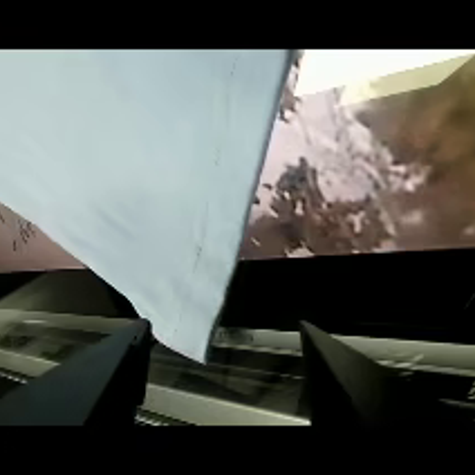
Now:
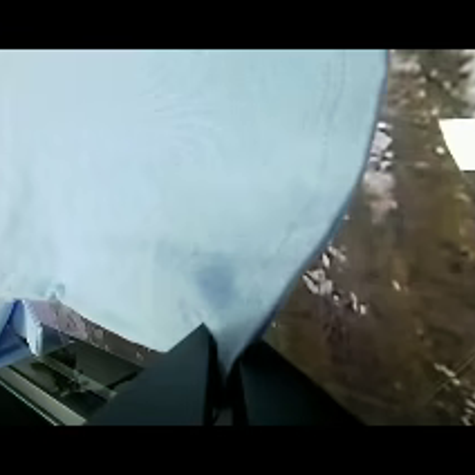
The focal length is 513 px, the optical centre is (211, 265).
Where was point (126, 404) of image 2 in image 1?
on the gripper
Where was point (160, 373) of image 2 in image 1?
on the gripper
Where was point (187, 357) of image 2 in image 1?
on the gripper
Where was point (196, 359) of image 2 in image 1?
on the gripper
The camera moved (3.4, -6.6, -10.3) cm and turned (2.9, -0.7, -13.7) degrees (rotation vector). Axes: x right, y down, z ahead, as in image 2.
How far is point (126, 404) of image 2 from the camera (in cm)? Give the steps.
Same point in image 1: it moves with the camera, so can't triangulate
Depth: about 10.5 cm
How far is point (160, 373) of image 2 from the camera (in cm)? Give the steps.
Same point in image 1: it moves with the camera, so can't triangulate
Depth: about 12.1 cm
